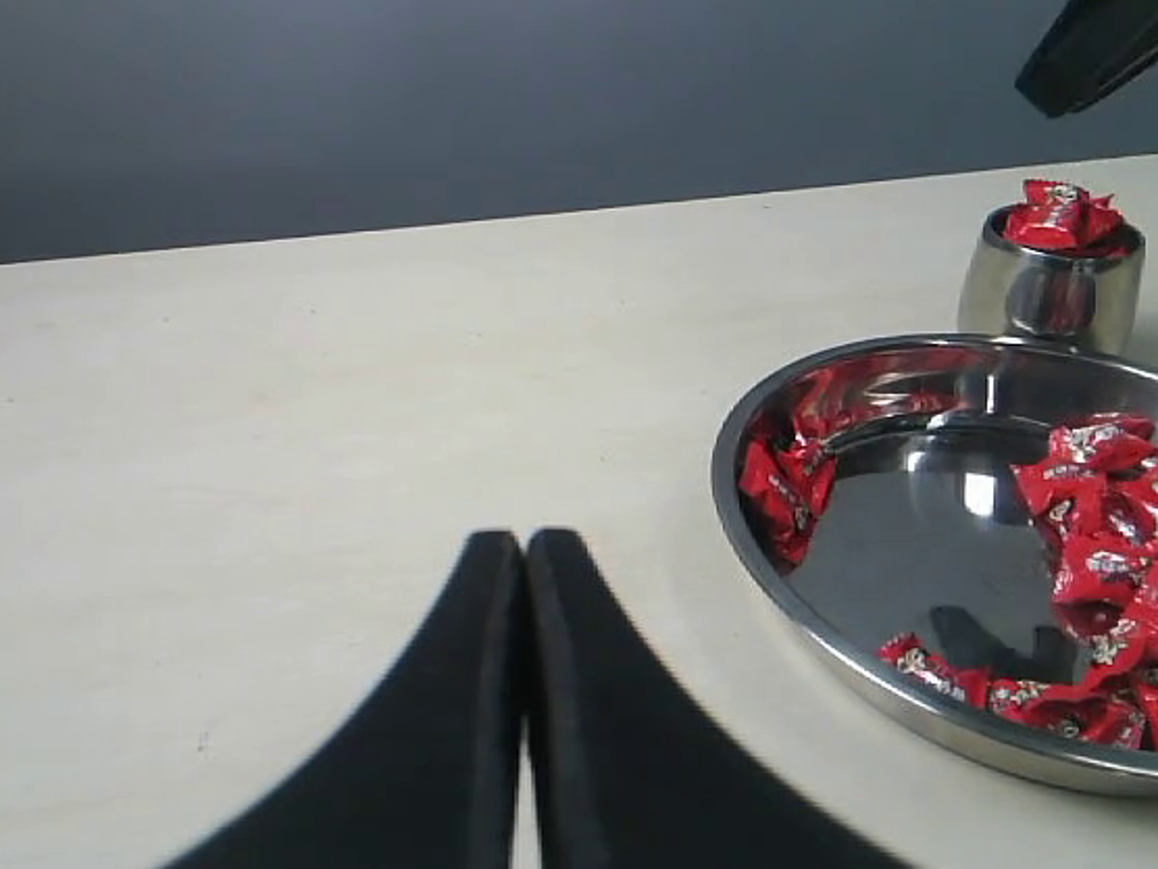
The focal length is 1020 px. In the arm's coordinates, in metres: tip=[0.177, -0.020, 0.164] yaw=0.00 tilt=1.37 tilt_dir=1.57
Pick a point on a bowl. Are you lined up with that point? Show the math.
Bowl: at (975, 547)
Spot straight below the gripper: below the image
Error right in the image ≈ 0.191 m
Error up in the image ≈ 0.229 m
Image right, in the arm's axes = (cos(yaw), sin(yaw)) = (cos(0.00), sin(0.00)) = (1.000, 0.000)
Image up, in the arm's axes = (-sin(yaw), cos(yaw)) = (0.000, 1.000)
Move = error right * image right + error up * image up = 0.191 * (1.000, 0.000) + 0.229 * (0.000, 1.000) = (0.191, 0.229) m
Goal = tip + move = (0.177, -0.020) + (0.191, 0.229) = (0.368, 0.209) m
Length of the move = sqrt(0.191^2 + 0.229^2) = 0.298 m
Lined up (within 0.02 m)? 0.298 >= 0.02, so no
